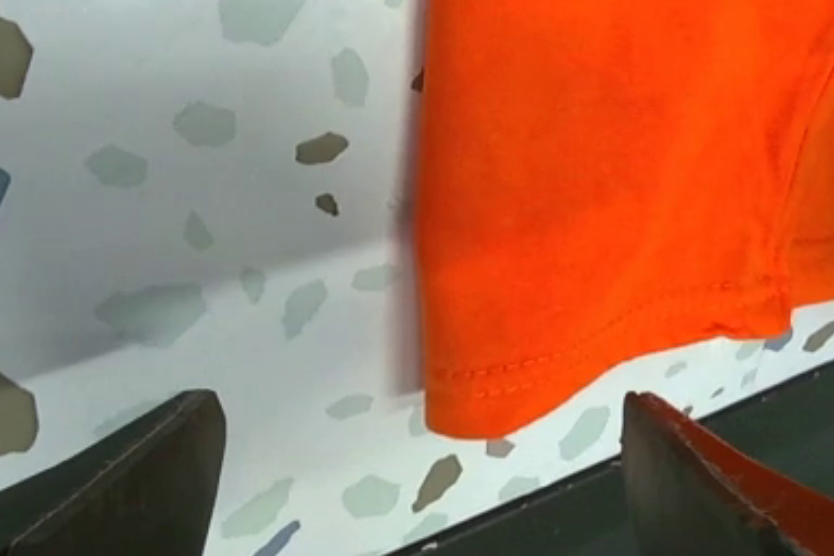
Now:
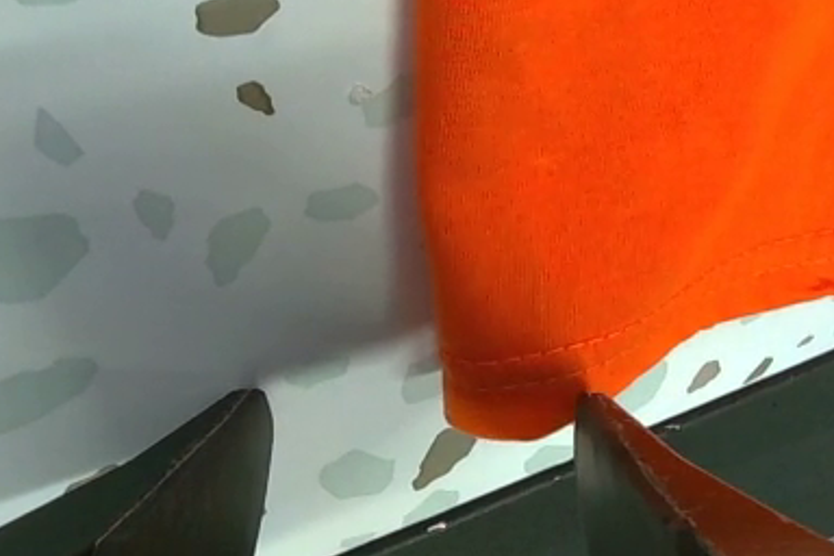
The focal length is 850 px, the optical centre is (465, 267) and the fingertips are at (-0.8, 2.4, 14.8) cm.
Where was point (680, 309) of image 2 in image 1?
[607, 340]
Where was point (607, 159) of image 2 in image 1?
[552, 222]
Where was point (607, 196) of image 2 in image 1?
[552, 249]
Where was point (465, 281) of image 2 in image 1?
[449, 308]
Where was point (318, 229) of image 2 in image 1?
[359, 296]
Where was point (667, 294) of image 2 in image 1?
[597, 327]
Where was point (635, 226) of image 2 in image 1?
[573, 272]
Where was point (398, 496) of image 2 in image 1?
[400, 517]
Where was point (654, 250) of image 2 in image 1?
[587, 291]
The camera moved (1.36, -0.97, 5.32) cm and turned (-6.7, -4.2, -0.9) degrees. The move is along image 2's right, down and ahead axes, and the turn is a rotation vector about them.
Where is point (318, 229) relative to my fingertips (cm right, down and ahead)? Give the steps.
Same point in image 1: (359, 296)
Lens distortion: small
Corrected for the turn = (359, 296) rotated by (6.7, 4.2, 0.9) degrees = (422, 195)
Disparity in x = 422 − 318 = 104 px
Pixels from centre = 422 − 465 = -43 px
Depth = (focal length × move right − pixels from centre × move ahead) ÷ disparity = (850 × 1.36 − (-43) × 5.32) ÷ 104 = (1156 − (-228.76)) ÷ 104 = 1384.76 ÷ 104 = 13.3 cm
Right of the camera = (x − centre x) × depth ÷ focal length = (318 − 465) × 13.3 ÷ 850 = -2.3 cm
Down from the camera = (y − centre y) × depth ÷ focal length = (229 − 267) × 13.3 ÷ 850 = -0.6 cm
Offset = (right, down, depth) − fingertips = (-2.3, -0.6, 13.3) − (-0.8, 2.4, 14.8) = (-1.5, -3.0, -1.5) cm
Would closing now pinch that exact spot? no
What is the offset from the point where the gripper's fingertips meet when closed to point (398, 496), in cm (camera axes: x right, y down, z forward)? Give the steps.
Same point in image 1: (400, 517)
Lens distortion: small
Corrected for the turn = (400, 517) rotated by (6.7, 4.2, 0.9) degrees = (460, 411)
Disparity in y = 411 − 496 = -85 px
Pixels from centre = 411 − 267 = 144 px
Depth = (focal length × move down − pixels from centre × move ahead) ÷ disparity = (850 × (-0.97) − 144 × 5.32) ÷ (-85) = (-824.5 − 766.08) ÷ (-85) = -1590.58 ÷ (-85) = 18.7 cm
Right of the camera = (x − centre x) × depth ÷ focal length = (398 − 465) × 18.7 ÷ 850 = -1.5 cm
Down from the camera = (y − centre y) × depth ÷ focal length = (496 − 267) × 18.7 ÷ 850 = 5.0 cm
Offset = (right, down, depth) − fingertips = (-1.5, 5.0, 18.7) − (-0.8, 2.4, 14.8) = (-0.7, 2.6, 3.9) cm
Would closing now pinch that exact spot? no
